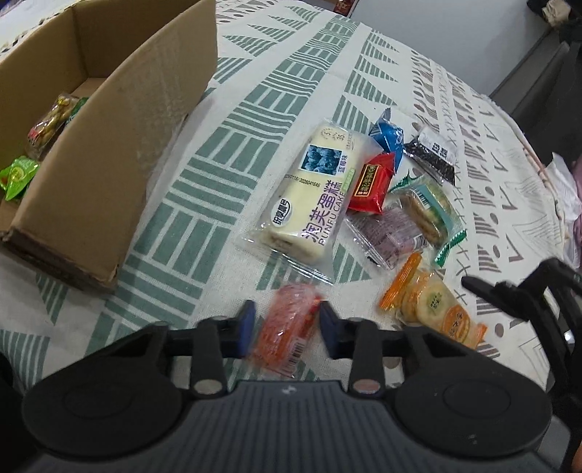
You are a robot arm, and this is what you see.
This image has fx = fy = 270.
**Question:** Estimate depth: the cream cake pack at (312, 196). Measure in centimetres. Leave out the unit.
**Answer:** 16.6

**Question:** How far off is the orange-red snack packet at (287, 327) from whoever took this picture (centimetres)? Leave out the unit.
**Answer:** 14.1

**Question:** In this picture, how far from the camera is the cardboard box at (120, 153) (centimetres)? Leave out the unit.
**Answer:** 10.1

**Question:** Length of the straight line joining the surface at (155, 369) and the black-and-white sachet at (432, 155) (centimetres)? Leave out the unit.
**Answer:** 28.4

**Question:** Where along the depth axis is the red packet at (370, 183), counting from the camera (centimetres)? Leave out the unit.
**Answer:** 19.5

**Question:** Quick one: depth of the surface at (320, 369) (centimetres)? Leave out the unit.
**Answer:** 15.3

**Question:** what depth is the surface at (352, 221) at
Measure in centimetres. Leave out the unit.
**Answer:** 19.1

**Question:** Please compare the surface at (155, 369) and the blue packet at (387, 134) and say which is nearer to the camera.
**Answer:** surface at (155, 369)

